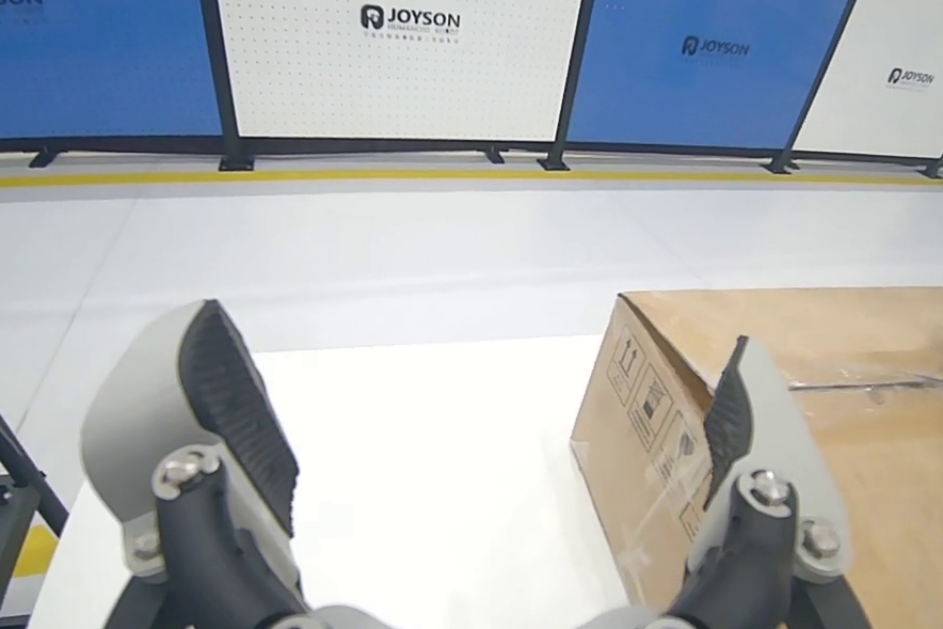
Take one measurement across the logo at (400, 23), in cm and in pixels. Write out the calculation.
Real span ≈ 40.8 cm
Edge pixels: (360, 19), (459, 29)
Apparent span = √((459 - 360)² + (29 - 19)²) = 100 px
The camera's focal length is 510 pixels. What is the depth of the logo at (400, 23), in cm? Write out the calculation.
Distance = focal length × real span / apparent span = 510 × 40.8 / 100 = 208.1 cm
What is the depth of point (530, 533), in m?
0.380
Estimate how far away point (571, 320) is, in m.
1.634
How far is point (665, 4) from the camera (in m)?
2.300
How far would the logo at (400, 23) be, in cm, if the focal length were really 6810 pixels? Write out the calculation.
Distance = focal length × real span / apparent span = 6810 × 40.8 / 100 = 2778.5 cm
